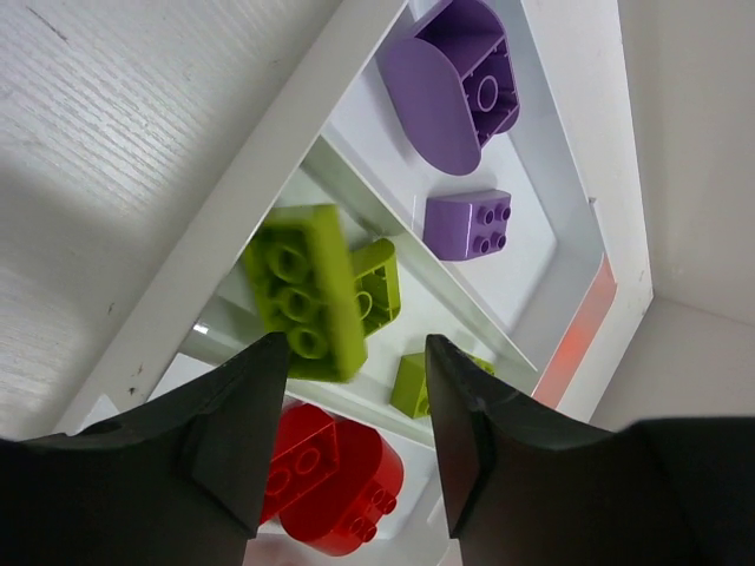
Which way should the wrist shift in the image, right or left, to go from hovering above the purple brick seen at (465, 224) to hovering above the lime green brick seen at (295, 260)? left
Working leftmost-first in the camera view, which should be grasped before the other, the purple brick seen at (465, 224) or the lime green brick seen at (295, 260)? the lime green brick
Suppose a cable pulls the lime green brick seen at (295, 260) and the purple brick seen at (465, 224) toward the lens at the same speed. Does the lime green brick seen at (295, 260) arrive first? yes
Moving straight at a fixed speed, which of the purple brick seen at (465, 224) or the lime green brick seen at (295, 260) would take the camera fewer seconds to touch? the lime green brick
